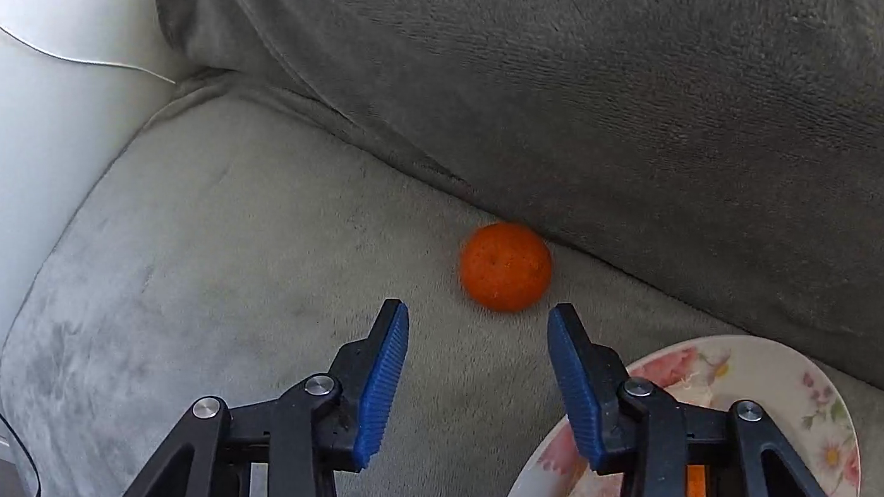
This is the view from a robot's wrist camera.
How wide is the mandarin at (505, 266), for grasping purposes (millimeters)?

approximately 41 mm

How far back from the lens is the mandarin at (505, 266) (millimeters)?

approximately 161 mm

